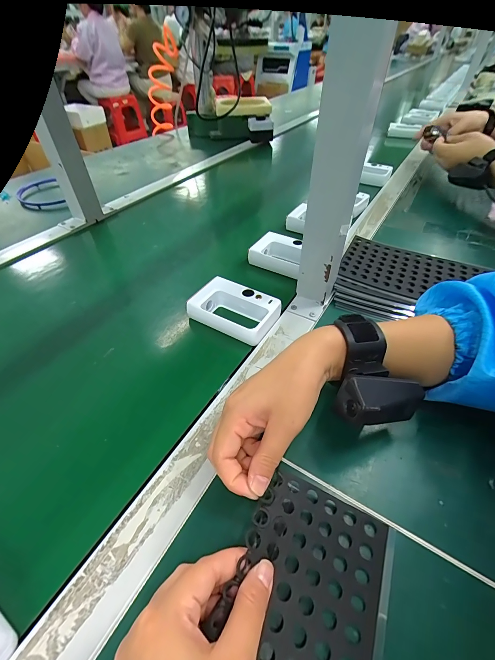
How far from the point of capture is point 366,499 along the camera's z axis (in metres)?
0.22

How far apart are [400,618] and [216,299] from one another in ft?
1.02

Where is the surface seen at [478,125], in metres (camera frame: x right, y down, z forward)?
(0.506, -0.447, 0.654)

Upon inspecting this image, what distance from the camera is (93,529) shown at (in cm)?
36.7

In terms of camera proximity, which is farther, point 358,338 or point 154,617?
point 358,338

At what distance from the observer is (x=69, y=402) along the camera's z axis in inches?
16.75

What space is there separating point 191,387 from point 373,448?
28.9cm

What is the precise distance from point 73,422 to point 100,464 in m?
0.07

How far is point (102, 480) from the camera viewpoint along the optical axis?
0.40 meters

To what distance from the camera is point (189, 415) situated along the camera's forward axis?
45.6cm

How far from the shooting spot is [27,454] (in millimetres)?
381

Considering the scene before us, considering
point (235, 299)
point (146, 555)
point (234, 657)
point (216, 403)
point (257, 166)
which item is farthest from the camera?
point (257, 166)

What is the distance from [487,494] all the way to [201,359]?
0.36 m

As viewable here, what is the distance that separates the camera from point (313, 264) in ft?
1.11

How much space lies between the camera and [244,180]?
2.899 ft

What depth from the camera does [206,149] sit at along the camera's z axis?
84.1cm

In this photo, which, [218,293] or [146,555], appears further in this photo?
[218,293]

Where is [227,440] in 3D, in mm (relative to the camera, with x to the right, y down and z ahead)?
(-14, 78, 210)

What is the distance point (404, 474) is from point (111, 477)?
14.19 inches

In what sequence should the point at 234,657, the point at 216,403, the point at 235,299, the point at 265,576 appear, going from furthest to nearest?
the point at 235,299, the point at 216,403, the point at 265,576, the point at 234,657

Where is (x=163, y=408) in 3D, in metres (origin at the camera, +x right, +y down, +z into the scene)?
(-0.128, 0.119, 0.454)

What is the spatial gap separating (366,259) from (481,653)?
370mm

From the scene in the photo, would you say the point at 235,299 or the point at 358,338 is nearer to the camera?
the point at 358,338
